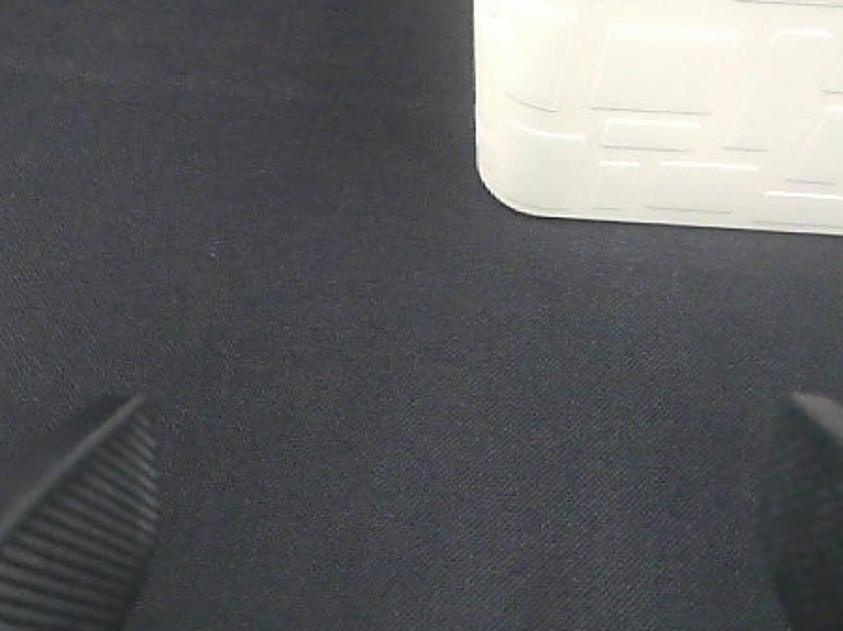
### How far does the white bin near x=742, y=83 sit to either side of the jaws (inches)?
4.2 right

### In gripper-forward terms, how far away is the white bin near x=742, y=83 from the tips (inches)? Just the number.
9.1

